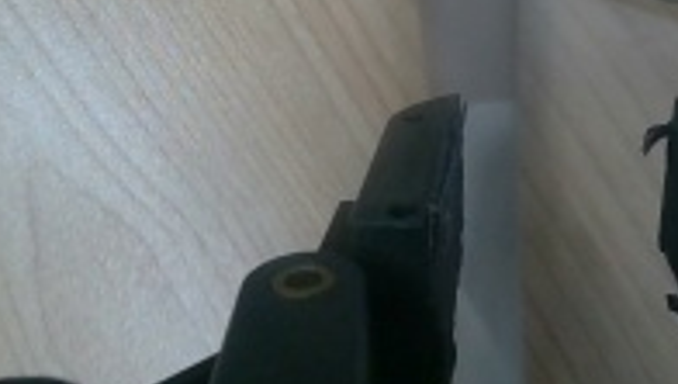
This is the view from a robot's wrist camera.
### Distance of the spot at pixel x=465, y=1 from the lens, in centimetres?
~12.9 cm.

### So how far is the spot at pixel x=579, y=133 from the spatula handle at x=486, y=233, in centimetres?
~2.8 cm.

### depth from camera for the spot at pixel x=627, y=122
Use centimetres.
~13.9 cm.

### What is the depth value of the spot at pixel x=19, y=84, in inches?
~5.8 in.

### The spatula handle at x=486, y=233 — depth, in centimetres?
~13.3 cm.

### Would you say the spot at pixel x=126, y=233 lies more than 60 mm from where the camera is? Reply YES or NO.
YES.

